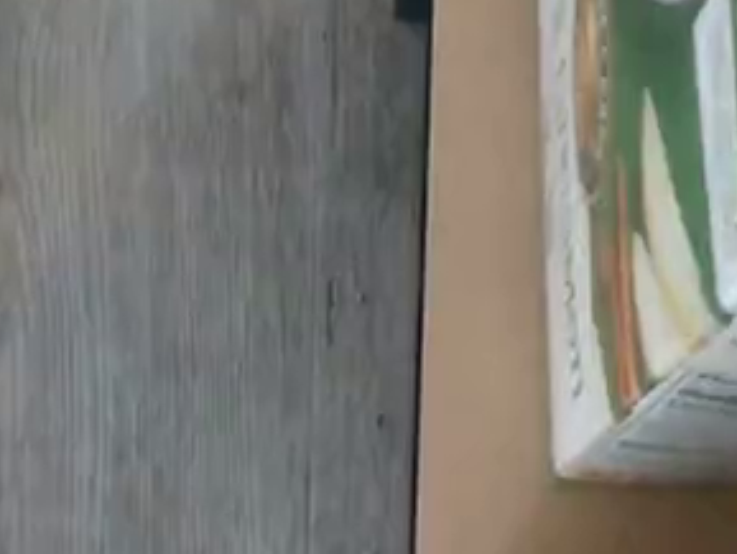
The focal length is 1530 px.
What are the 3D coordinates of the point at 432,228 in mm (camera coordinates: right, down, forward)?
(14, -11, 351)

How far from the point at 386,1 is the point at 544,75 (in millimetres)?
123

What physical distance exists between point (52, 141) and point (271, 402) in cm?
9.4

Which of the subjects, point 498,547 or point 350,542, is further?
point 350,542

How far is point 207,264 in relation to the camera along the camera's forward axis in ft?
1.41

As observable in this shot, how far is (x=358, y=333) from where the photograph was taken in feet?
1.39

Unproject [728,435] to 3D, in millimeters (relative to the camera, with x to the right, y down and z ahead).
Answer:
(62, 27, 261)

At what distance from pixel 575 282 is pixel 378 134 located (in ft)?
0.54

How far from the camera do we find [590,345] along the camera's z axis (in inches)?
10.65

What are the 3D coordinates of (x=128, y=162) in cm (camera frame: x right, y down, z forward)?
(-6.5, -3.1, 43.8)

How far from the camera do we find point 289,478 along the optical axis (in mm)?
412

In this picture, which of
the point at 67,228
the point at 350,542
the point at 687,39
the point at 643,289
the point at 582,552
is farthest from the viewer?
the point at 67,228

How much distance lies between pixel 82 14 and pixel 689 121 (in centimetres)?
28.5

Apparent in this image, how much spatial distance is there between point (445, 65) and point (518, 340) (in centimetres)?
6.7

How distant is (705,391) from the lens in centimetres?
22.4

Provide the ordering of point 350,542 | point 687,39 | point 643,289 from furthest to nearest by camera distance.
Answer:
point 350,542 → point 643,289 → point 687,39

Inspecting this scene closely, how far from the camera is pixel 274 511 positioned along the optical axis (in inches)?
16.14

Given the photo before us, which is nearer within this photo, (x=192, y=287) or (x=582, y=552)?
(x=582, y=552)

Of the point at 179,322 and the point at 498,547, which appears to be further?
the point at 179,322

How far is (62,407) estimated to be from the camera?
1.374 ft

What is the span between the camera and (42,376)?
1.382 ft

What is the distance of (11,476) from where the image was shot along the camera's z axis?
414mm

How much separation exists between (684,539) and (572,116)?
0.328 feet
